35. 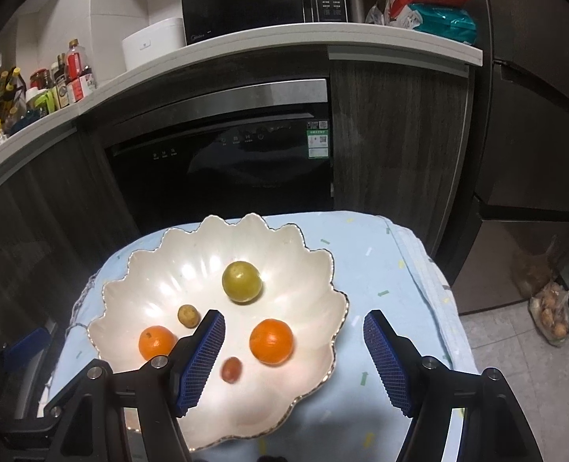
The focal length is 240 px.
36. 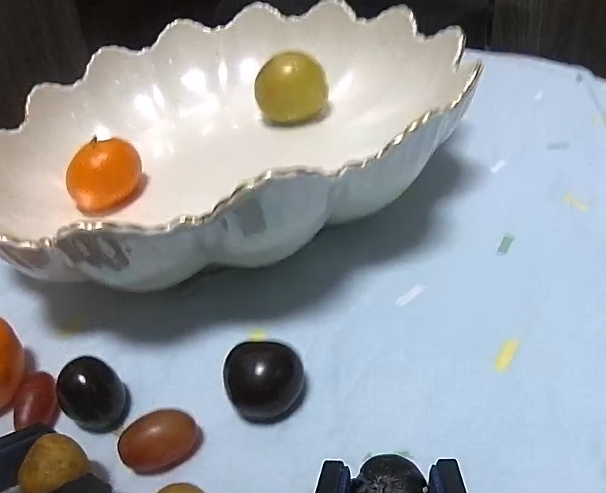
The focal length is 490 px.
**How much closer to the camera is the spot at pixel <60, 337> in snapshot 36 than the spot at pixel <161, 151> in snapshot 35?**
30.6 cm

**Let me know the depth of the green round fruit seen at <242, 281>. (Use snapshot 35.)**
26.4 cm

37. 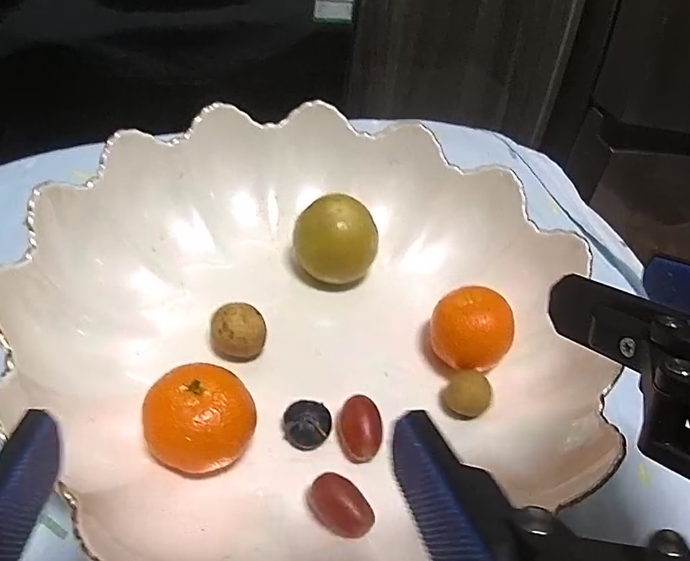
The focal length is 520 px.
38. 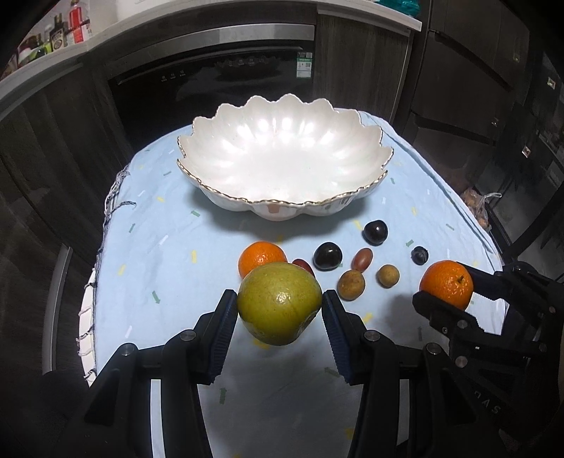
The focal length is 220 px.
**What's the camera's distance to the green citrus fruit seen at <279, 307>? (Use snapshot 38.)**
9.9 cm

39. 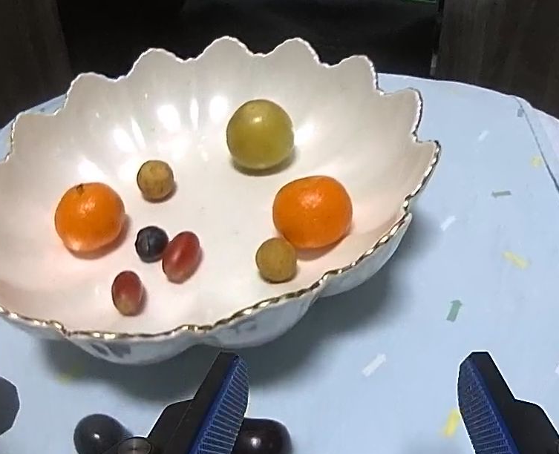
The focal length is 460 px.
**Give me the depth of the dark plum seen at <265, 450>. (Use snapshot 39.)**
16.4 cm

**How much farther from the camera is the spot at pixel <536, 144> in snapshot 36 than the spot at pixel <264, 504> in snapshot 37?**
7.5 cm

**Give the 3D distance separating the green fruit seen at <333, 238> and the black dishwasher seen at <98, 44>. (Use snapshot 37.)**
36.1 cm

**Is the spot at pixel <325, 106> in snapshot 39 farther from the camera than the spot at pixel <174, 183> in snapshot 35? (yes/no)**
no

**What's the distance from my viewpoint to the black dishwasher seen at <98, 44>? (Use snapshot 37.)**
43.6 cm

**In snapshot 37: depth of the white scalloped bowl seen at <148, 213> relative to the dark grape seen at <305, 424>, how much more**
5.0 cm

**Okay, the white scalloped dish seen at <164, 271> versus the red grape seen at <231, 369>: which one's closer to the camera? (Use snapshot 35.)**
the red grape

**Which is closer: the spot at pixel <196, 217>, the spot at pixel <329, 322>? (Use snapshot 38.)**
the spot at pixel <329, 322>

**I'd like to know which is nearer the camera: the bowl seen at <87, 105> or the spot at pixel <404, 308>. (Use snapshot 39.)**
the spot at pixel <404, 308>

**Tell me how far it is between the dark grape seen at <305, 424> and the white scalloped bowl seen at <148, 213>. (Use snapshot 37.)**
14.2 cm

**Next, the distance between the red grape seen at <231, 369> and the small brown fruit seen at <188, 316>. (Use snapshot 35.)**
8.0 cm

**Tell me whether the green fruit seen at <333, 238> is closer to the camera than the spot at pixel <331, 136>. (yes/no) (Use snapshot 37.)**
yes

